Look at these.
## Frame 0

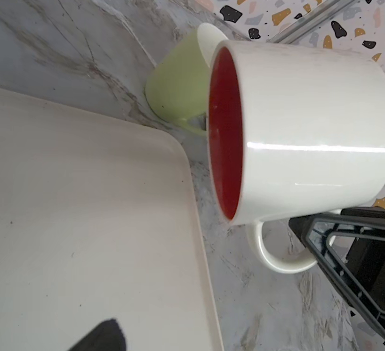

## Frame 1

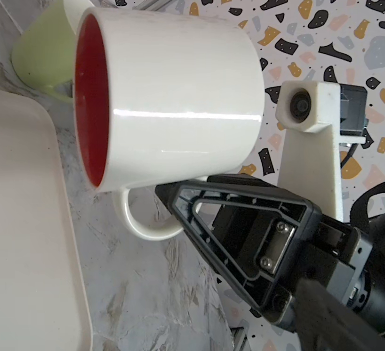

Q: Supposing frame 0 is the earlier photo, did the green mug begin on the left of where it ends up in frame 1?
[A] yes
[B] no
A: [B]
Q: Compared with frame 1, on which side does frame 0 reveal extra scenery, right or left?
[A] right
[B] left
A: [B]
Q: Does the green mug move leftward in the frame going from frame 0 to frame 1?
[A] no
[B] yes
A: [B]
